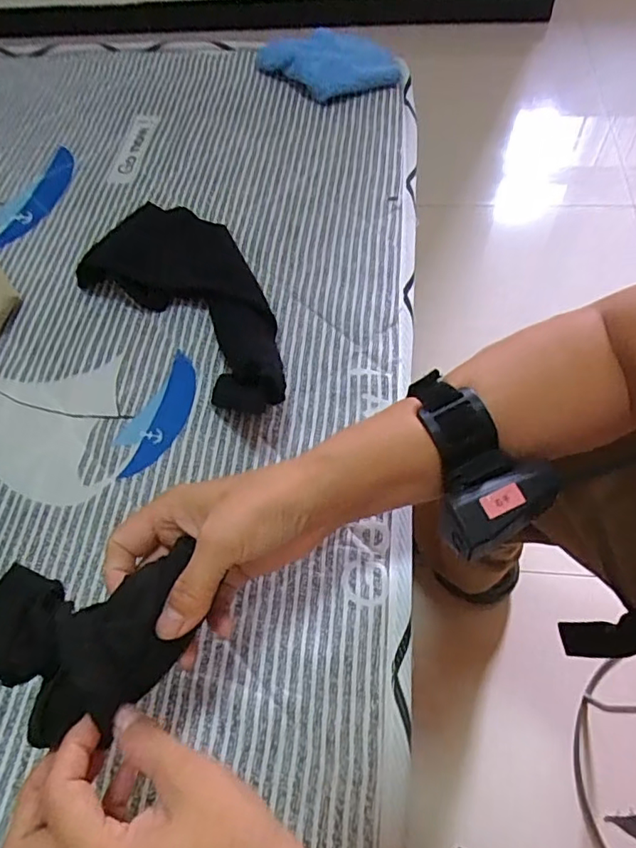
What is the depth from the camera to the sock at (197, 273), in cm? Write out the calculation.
Edges: (102, 237), (285, 398)
Real size across the view ≈ 21.3 cm
Apparent size = √((285 − 102)² + (398 − 237)²) = 244 px
Focal length ≈ 550 px
Depth = focal length × real size / apparent size = 550 × 21.3 / 244 = 48.0 cm
